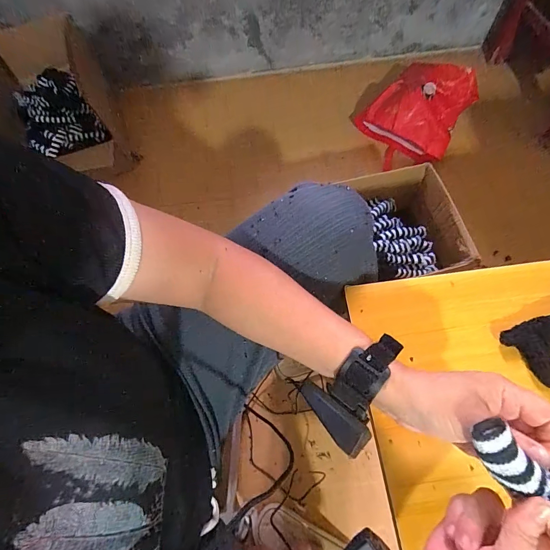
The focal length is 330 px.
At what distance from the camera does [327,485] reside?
728 millimetres

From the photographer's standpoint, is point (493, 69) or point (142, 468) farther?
point (493, 69)

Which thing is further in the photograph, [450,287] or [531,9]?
[531,9]

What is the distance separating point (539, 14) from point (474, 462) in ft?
4.498

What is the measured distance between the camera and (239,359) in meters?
0.407

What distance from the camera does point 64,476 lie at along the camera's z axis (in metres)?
0.183

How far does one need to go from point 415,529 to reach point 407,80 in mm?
1125

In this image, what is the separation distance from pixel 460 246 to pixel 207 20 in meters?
0.996

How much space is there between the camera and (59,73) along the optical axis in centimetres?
103.1

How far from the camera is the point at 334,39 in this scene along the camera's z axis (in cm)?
113.2

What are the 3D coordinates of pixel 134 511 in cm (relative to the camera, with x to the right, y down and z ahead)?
(-8.9, 15.0, 20.8)

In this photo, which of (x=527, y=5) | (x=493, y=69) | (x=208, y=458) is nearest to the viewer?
(x=208, y=458)

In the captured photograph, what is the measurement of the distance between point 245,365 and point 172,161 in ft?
3.526

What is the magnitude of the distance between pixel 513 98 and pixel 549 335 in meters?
1.295

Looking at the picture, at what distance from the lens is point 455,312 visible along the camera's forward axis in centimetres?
37.7

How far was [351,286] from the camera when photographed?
1.311ft

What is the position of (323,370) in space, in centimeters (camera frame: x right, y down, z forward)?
(4.4, 8.6, 29.8)

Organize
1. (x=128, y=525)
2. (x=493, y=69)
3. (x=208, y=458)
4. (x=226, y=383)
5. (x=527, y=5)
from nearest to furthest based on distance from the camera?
(x=128, y=525)
(x=208, y=458)
(x=226, y=383)
(x=527, y=5)
(x=493, y=69)

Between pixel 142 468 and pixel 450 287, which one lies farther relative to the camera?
pixel 450 287

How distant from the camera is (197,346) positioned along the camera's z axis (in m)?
0.387

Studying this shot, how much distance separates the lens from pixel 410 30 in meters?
1.088

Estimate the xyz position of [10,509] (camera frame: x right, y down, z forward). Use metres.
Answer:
(-0.132, 0.117, 0.164)

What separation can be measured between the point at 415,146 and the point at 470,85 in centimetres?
20.3
